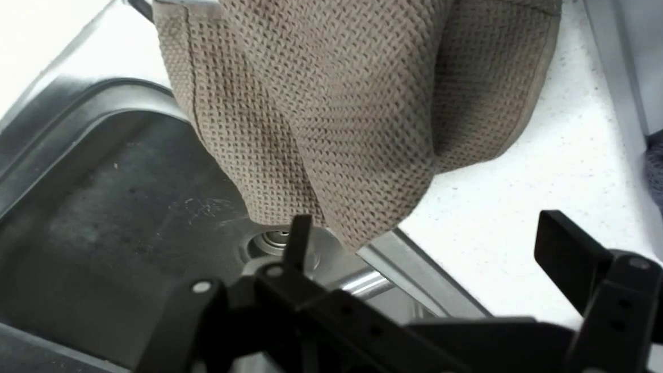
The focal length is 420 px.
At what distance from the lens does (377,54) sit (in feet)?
0.580

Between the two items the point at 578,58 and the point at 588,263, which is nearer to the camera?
the point at 588,263

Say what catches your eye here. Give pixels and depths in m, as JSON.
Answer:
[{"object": "steel sink", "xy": [121, 210], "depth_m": 0.508}, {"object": "towel", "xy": [344, 96], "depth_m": 0.194}]

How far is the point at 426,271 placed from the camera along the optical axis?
14.83 inches

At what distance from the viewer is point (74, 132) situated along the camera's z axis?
0.959ft

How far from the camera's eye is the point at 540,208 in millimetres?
318

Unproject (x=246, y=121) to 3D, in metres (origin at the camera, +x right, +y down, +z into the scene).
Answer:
(-0.049, -0.037, 0.241)

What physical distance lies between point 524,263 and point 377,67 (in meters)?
0.268

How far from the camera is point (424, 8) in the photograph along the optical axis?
167 mm

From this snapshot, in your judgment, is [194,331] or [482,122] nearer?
[194,331]

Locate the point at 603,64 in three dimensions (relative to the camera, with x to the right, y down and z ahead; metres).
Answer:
(0.151, -0.068, 0.227)

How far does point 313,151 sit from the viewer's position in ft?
0.712

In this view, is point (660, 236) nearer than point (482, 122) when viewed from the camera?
No

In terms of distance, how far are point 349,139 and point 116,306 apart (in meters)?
0.515

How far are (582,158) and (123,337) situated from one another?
575mm

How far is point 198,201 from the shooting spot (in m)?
0.499

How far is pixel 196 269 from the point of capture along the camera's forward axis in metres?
0.587

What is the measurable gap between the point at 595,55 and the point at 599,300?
0.193 m
